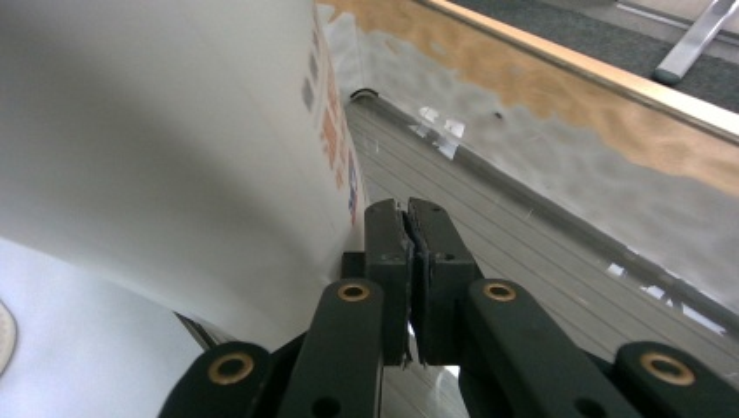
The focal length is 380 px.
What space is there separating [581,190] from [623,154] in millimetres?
32

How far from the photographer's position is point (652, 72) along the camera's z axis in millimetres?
1089

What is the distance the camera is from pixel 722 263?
5.94 inches

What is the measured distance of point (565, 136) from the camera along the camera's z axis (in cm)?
16.2

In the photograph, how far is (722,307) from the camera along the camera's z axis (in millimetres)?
161

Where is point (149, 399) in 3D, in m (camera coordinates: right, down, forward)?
(-0.097, 0.084, 0.165)

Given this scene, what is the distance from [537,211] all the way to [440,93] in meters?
0.08

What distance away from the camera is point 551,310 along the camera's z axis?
0.17 metres

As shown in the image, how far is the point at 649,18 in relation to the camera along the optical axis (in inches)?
47.41

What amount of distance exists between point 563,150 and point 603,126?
0.02 m

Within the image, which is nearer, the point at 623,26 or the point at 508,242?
the point at 508,242

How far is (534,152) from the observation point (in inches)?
7.18

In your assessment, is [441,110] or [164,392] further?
[441,110]

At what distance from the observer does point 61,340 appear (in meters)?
0.18

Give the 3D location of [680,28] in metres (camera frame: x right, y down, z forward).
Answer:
(0.966, -0.558, 1.167)

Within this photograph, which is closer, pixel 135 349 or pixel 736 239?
pixel 736 239

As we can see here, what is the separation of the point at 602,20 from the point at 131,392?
5.033 ft
